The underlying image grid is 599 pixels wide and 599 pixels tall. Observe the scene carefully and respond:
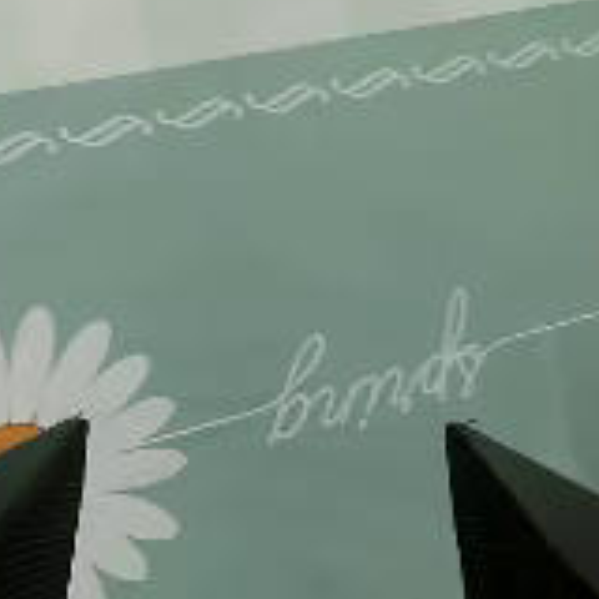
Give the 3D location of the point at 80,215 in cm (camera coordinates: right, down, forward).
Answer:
(-7.7, -3.0, 31.6)

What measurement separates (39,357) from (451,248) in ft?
0.54

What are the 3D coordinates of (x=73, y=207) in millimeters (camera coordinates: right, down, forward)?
(-80, -32, 315)

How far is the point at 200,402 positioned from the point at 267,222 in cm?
7.2

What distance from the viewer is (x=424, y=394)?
14.22 inches

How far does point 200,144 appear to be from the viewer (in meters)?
0.33

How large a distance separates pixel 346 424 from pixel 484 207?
0.10m

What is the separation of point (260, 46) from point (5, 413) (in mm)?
161

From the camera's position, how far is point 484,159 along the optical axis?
36.7 centimetres

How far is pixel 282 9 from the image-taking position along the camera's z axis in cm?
33.7

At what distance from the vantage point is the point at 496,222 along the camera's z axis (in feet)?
1.21

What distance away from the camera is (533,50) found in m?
0.37

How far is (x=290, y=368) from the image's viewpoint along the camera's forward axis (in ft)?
1.12

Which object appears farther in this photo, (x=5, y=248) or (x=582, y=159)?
(x=582, y=159)

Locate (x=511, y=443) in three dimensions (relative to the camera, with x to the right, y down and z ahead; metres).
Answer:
(0.088, 0.060, 0.374)

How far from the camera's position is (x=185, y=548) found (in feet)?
1.08

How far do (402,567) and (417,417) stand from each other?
0.198ft

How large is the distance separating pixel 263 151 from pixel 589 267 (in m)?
0.15

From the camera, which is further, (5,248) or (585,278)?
(585,278)

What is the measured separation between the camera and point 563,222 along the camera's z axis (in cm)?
38.0
